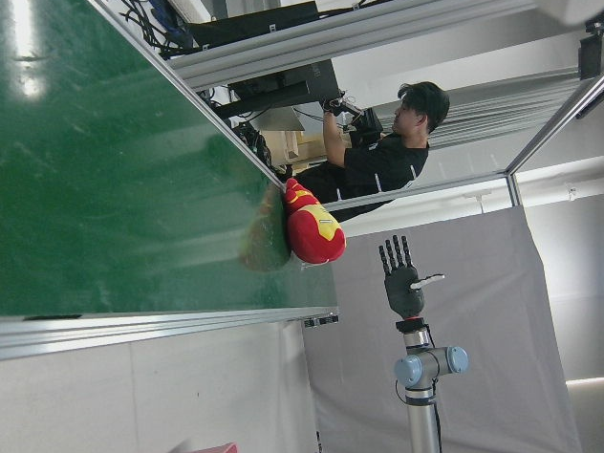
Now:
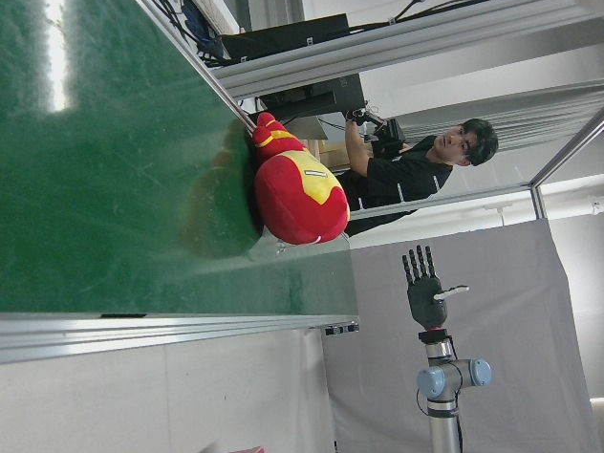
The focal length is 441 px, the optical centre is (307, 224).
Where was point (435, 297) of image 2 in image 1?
[411, 286]
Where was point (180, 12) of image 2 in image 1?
[145, 1]
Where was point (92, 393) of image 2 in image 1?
[49, 396]
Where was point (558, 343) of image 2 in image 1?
[534, 328]
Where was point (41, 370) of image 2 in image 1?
out of view
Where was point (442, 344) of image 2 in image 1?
[420, 333]
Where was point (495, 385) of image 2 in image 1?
[474, 372]
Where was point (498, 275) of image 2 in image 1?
[475, 263]
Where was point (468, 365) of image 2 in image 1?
[445, 353]
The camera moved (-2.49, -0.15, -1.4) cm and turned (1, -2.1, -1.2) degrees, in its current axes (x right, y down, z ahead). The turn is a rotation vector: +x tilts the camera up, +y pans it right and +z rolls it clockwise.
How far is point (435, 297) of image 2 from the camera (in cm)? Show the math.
Match in image 1: (411, 286)
Lens distortion: small
Without the rotation = (411, 286) rotated by (-1, 2.1, 1.2) degrees = (427, 297)
Disparity in x = 427 - 435 = -8 px, too small to triangulate
Estimated depth ~ 138.3 cm
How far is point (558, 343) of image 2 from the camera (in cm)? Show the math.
Match in image 1: (534, 328)
Lens distortion: small
Without the rotation = (534, 328) rotated by (-1, 2.1, 1.2) degrees = (554, 343)
Disparity in x = 554 - 558 = -4 px, too small to triangulate
Estimated depth ~ 158.9 cm
